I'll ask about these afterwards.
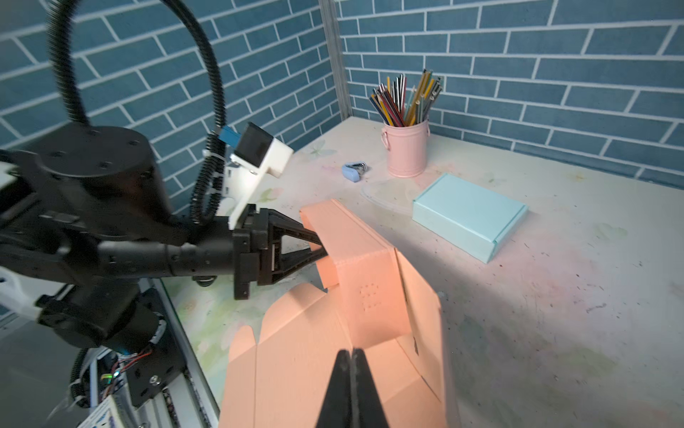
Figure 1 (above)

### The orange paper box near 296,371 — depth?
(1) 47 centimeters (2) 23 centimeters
(2) 23 centimeters

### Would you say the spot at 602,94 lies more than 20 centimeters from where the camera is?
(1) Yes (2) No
(1) Yes

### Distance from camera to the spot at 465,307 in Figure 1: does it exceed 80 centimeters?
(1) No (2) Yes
(1) No

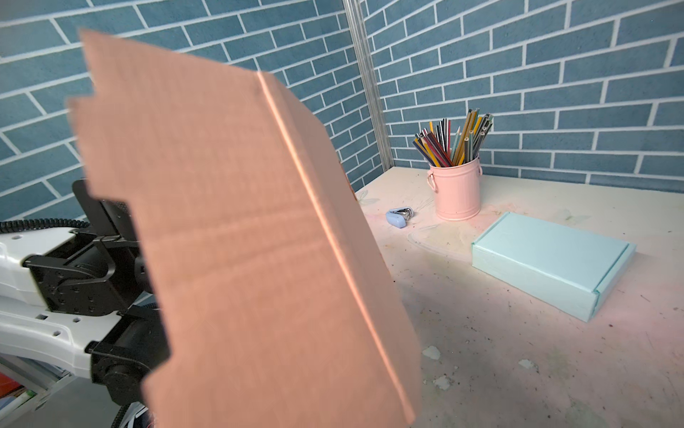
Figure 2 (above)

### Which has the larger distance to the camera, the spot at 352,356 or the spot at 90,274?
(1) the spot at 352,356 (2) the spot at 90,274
(2) the spot at 90,274

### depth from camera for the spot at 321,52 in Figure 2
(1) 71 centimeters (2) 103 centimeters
(1) 71 centimeters

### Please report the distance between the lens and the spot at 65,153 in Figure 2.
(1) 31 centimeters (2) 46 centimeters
(2) 46 centimeters

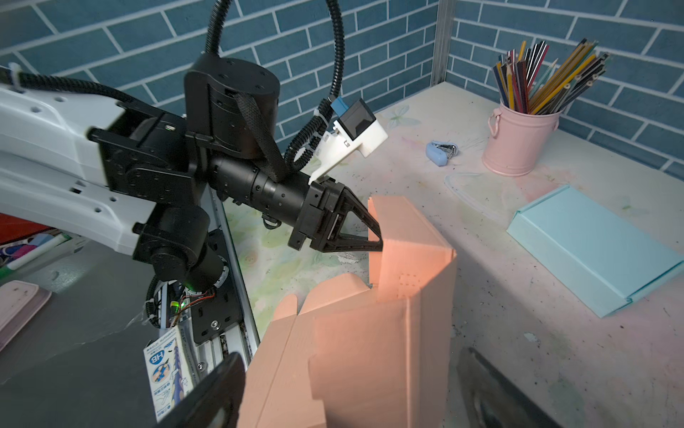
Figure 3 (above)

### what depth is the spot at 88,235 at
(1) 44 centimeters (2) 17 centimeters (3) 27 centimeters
(3) 27 centimeters

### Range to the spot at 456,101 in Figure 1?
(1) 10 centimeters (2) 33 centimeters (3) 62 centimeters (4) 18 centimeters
(3) 62 centimeters

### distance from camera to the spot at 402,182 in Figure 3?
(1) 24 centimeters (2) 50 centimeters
(2) 50 centimeters

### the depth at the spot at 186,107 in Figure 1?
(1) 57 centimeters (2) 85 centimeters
(1) 57 centimeters

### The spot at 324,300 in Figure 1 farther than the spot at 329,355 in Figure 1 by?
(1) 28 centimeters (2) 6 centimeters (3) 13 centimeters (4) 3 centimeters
(2) 6 centimeters

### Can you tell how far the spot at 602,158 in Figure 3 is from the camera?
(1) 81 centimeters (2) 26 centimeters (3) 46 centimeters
(3) 46 centimeters

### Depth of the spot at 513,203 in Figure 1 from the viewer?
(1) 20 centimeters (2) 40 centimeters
(2) 40 centimeters

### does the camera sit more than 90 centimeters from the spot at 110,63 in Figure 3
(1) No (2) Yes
(1) No

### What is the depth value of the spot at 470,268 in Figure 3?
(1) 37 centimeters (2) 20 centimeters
(1) 37 centimeters

